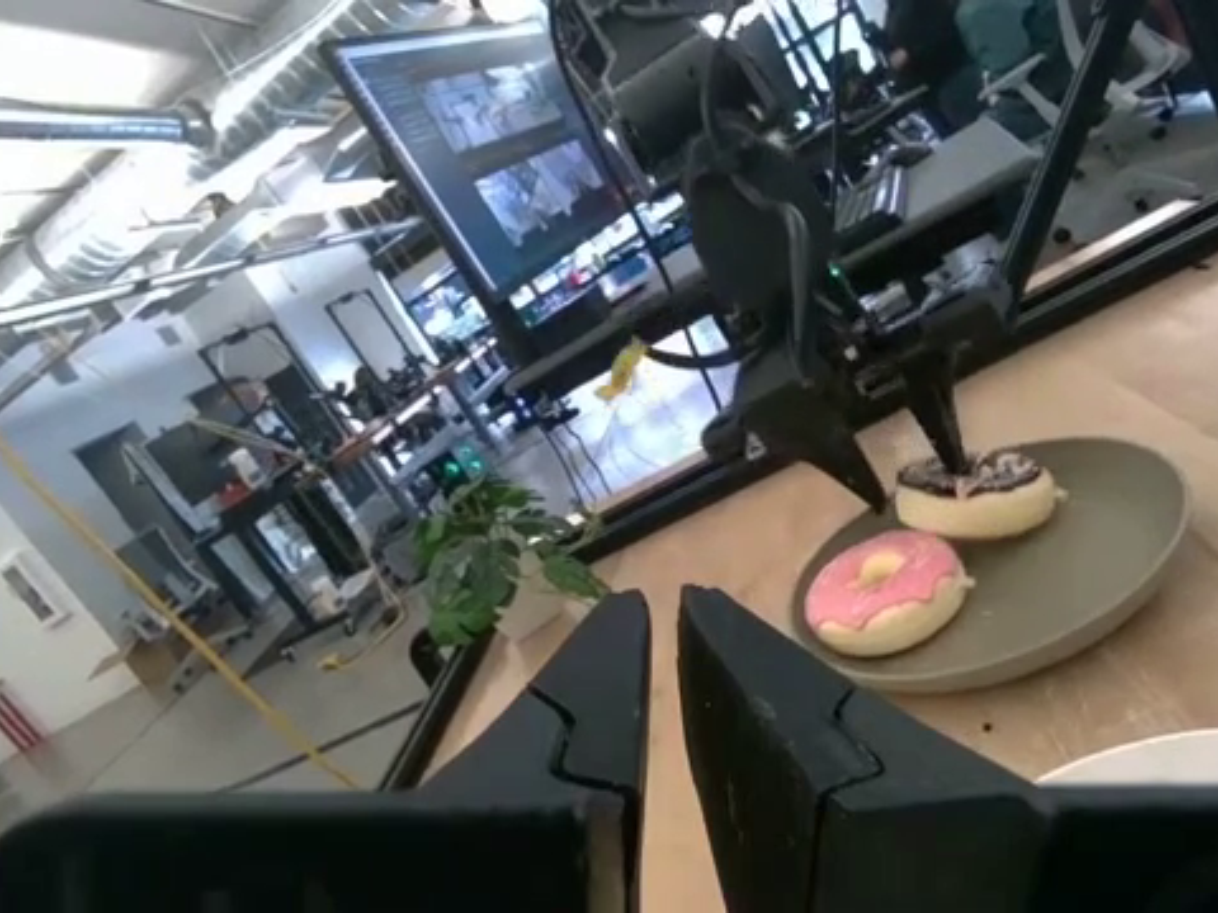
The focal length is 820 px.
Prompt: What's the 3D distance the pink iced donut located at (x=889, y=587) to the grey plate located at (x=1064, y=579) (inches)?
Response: 3.1 inches.

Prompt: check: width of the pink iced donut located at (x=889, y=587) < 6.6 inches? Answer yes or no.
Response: Yes.

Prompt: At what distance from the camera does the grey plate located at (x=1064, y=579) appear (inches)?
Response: 15.1 inches.

